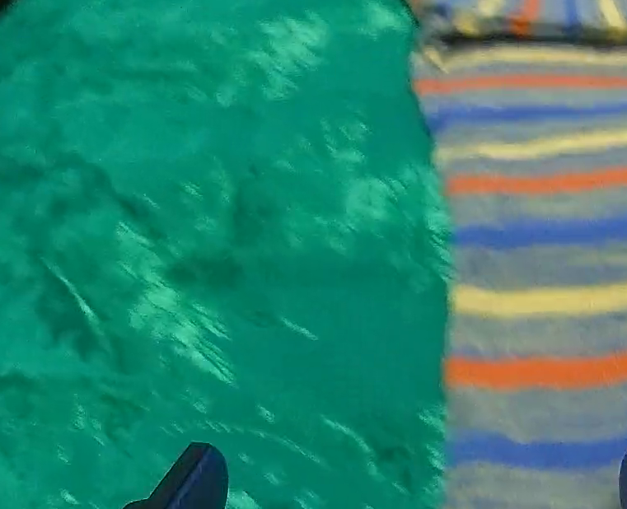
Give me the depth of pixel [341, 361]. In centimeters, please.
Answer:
18.5
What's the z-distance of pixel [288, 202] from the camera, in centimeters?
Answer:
25.3
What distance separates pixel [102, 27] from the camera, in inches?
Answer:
22.4
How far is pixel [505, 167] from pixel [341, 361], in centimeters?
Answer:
11.4
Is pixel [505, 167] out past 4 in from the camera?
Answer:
yes
